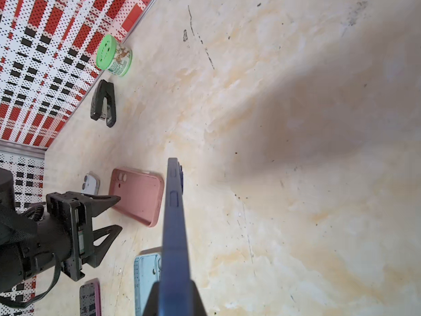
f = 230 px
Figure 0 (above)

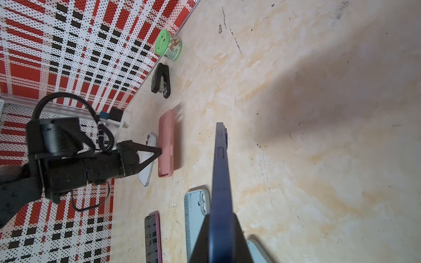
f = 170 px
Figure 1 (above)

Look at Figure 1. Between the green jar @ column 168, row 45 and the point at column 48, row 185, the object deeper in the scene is the green jar @ column 168, row 45.
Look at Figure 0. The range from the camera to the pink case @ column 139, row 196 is 37 centimetres.
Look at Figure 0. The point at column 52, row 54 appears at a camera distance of 55 centimetres.
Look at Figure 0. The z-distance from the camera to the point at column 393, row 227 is 19 centimetres.
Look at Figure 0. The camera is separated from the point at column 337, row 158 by 22 centimetres.
